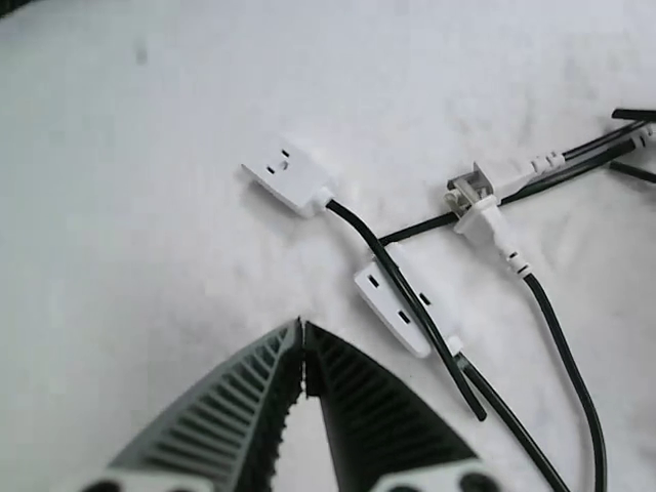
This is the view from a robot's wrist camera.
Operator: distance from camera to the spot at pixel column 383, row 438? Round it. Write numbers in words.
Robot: four inches
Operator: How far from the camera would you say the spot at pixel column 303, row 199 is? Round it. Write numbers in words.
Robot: ten inches
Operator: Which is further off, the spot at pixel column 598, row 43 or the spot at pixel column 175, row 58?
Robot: the spot at pixel column 175, row 58
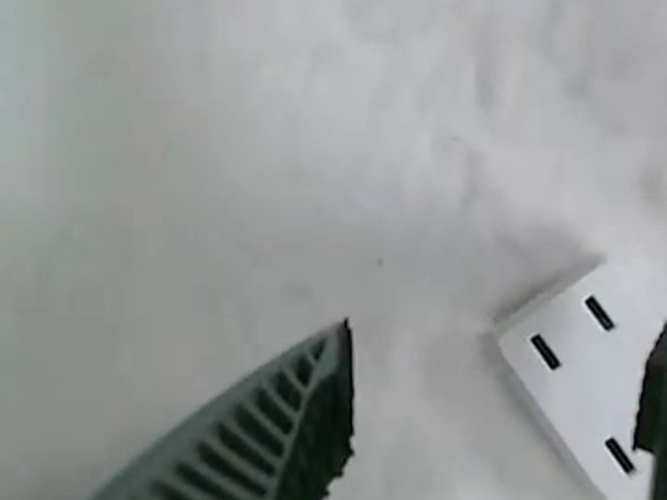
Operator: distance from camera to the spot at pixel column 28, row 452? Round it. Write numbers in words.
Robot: eight inches
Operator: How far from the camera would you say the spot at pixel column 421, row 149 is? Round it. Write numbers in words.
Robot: seven inches
